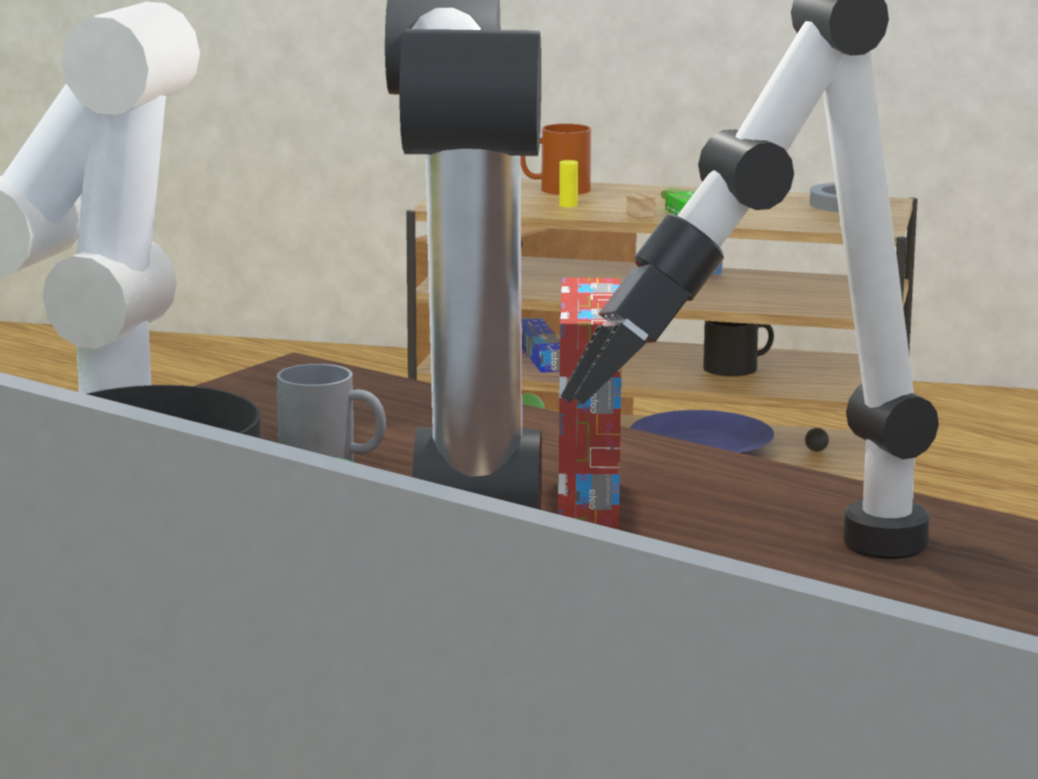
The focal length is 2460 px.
| camera-to-mug at (323, 410) distance | 2.41m |
| camera-to-box at (590, 420) distance | 2.23m |
| camera-to-surface at (431, 777) distance | 1.55m |
| camera-to-surface at (650, 155) distance | 5.30m |
| camera-to-surface at (271, 720) distance | 1.62m |
